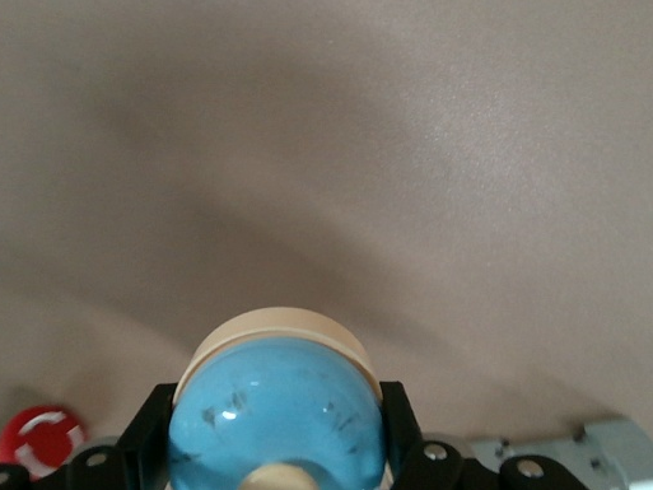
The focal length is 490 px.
What's the depth to the blue bell @ [278, 425] in centimetres? A rough figure will do.

11 cm

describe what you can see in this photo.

a shiny blue dome with a cream rim sits at the bottom between black gripper parts. a red round piece with white markings is at the lower left and some grey metal hardware is at the lower right. the rest is a plain beige-grey surface with soft shadows across it.

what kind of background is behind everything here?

a plain beige-grey surface

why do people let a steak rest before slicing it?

resting helps the meat hold onto its juices when you cut it.

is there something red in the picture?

yes, at the lower left

camera to point [115, 283] distance pls
[centimetres] A rough figure will do.

20 cm

